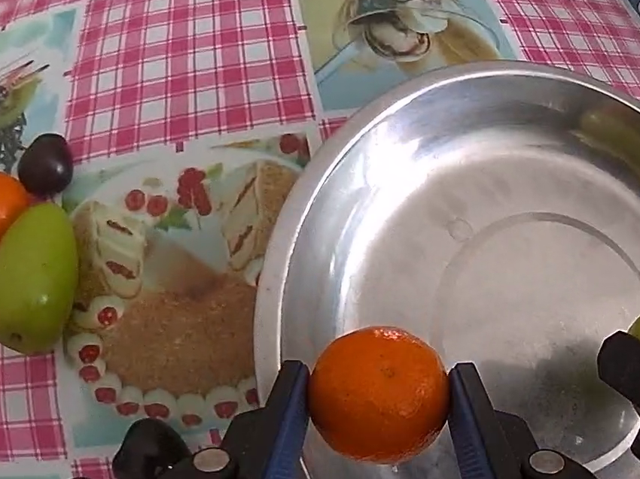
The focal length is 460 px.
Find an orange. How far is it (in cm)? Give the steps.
Pixel: (379, 386)
Edges: (378, 326), (378, 462)
Span in pixels = 462 - 326 = 136 px
True span ≈ 3.3 cm
Distance = focal length · true span / span in pixels = 460 · 3.3 / 136 = 11.2 cm
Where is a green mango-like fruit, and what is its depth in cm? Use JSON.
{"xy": [32, 267], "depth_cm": 12.5}
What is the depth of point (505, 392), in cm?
16.3
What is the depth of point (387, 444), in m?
0.10
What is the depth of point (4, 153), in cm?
16.7
